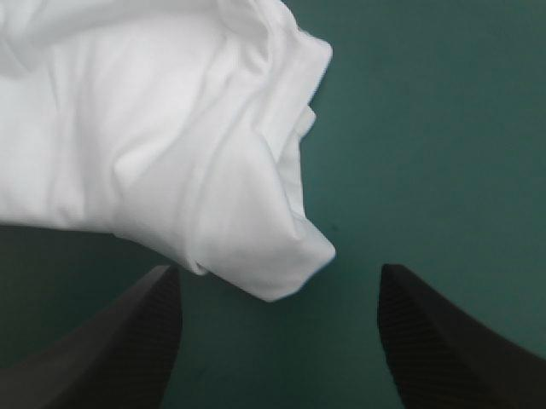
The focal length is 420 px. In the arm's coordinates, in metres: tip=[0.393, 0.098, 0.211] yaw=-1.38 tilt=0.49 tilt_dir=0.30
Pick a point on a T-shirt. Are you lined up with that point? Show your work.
T-shirt: pixel (153, 128)
Going straight down, the gripper lands at: (285, 267)
Gap right in the image ≈ -0.078 m
Gap up in the image ≈ 0.078 m
Image right, in the arm's axes = (cos(yaw), sin(yaw)) = (cos(-1.38), sin(-1.38)) = (0.190, -0.982)
Image up, in the arm's axes = (-sin(yaw), cos(yaw)) = (0.982, 0.190)
Move = gap right × image right + gap up × image up = -0.078 × (0.190, -0.982) + 0.078 × (0.982, 0.190) = (0.062, 0.091) m
Target = tip + move = (0.393, 0.098) + (0.062, 0.091) = (0.455, 0.189) m
Length of the move = √(0.062² + 0.091²) = 0.110 m
Lined up (within 0.02 m)? 0.110 ≥ 0.02, so no
